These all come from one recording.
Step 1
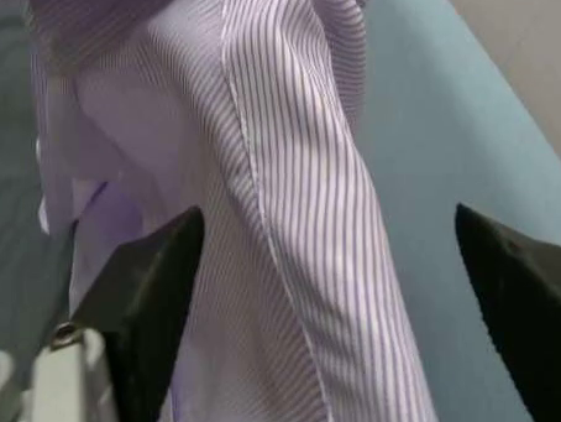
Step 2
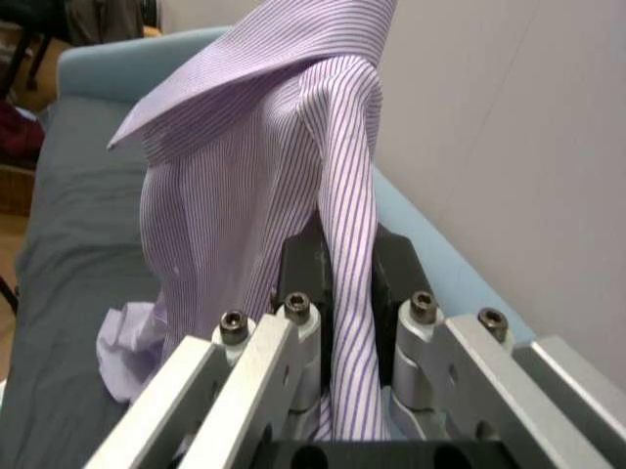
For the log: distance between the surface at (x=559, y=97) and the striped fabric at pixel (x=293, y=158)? around 0.49 m
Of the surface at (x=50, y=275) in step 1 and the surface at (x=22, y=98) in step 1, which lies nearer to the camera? the surface at (x=50, y=275) in step 1
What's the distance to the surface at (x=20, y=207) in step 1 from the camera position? around 0.58 m
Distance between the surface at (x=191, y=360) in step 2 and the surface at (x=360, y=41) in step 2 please around 0.12 m
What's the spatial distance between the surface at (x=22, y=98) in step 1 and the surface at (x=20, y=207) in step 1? around 0.16 m
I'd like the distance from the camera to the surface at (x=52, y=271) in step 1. around 0.54 m
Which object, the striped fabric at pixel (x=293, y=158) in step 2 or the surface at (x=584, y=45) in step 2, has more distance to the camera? the surface at (x=584, y=45) in step 2
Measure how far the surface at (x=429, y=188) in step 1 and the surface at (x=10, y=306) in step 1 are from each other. around 0.58 m
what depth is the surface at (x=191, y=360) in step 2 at around 0.08 m
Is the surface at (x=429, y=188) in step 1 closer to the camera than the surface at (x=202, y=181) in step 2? nope
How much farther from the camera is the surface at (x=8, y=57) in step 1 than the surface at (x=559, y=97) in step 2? 0.24 m
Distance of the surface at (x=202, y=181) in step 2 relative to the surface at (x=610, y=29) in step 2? around 0.53 m
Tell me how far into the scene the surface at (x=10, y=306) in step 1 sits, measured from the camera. around 0.51 m
